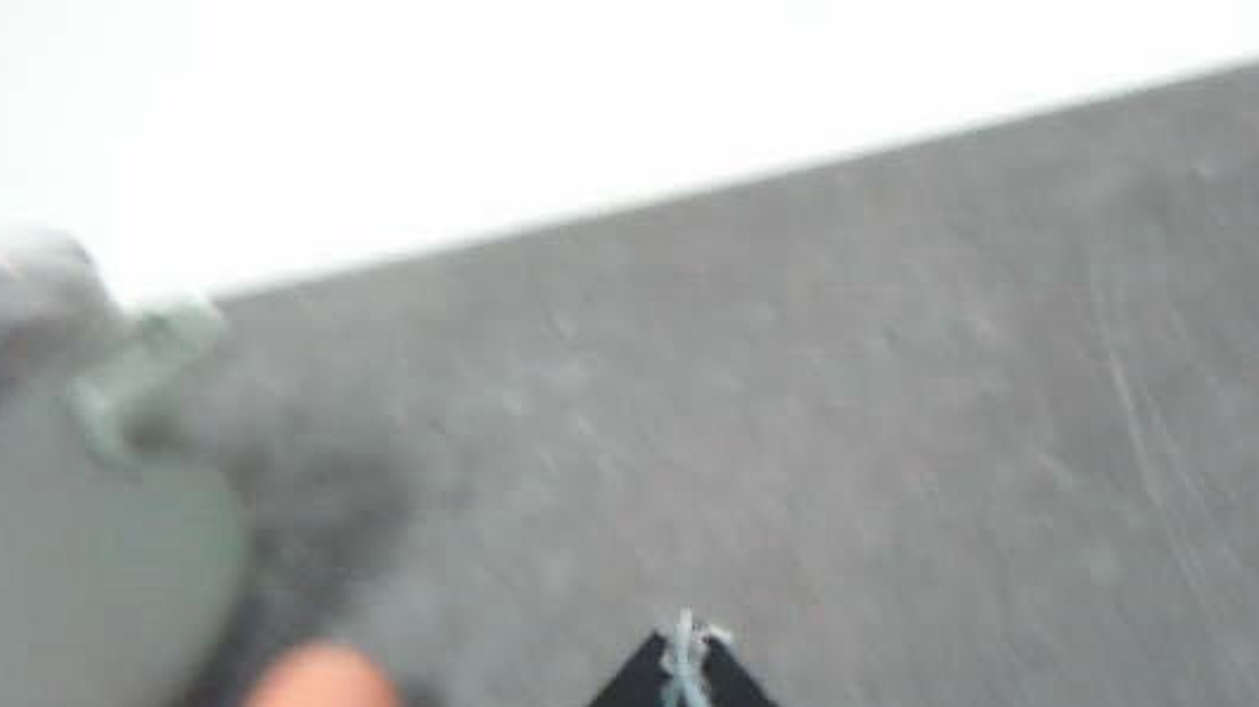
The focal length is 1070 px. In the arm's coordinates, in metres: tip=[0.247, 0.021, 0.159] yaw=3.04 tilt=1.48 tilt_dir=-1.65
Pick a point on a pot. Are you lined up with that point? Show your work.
Pot: at (46, 622)
Going straight down, the gripper lands: below the picture
Error right in the picture: about -0.202 m
Error up in the picture: about 0.146 m
Picture right, in the arm's axes = (cos(yaw), sin(yaw)) = (cos(3.04), sin(3.04)) = (-0.995, 0.101)
Picture up, in the arm's axes = (-sin(yaw), cos(yaw)) = (-0.101, -0.995)
Move = error right * picture right + error up * picture up = -0.202 * (-0.995, 0.101) + 0.146 * (-0.101, -0.995) = (0.186, -0.166) m
New position = tip + move = (0.247, 0.021) + (0.186, -0.166) = (0.433, -0.145) m
Length of the move = sqrt(0.186^2 + (-0.166)^2) = 0.249 m
Lined up (within 0.02 m)? 0.249 >= 0.02, so no
